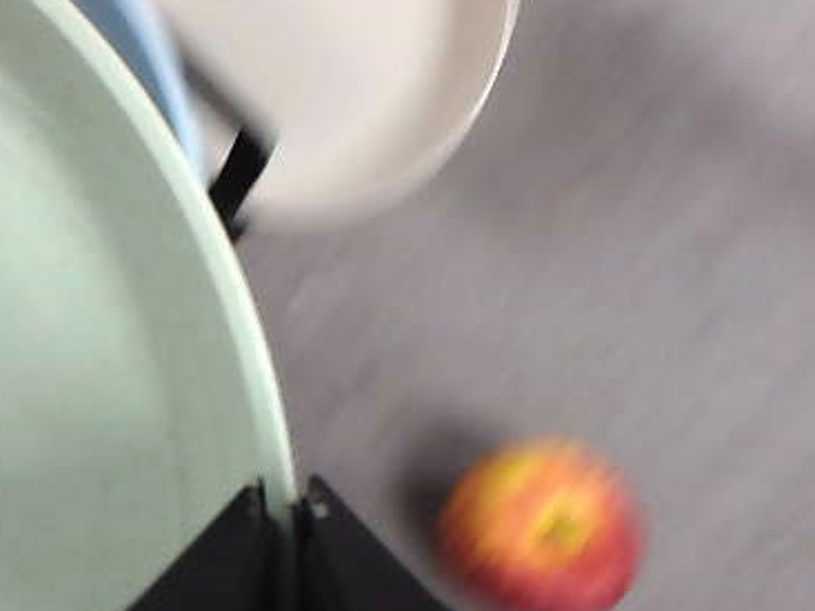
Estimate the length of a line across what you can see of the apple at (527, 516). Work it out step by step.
Actual span ~ 7.2 cm
Endpoints: (457, 482), (634, 570)
Apparent span = sqrt((634 - 457)**2 + (570 - 482)**2) = 198 px
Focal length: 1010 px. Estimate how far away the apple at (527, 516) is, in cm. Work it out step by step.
Depth = focal length * actual span / apparent span = 1010 * 7.2 / 198 = 36.7 cm
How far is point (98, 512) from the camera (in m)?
0.157
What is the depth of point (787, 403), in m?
0.487
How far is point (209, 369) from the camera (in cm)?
13.9
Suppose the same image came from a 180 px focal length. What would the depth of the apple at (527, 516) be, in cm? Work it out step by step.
Depth = focal length * actual span / apparent span = 180 * 7.2 / 198 = 6.5 cm
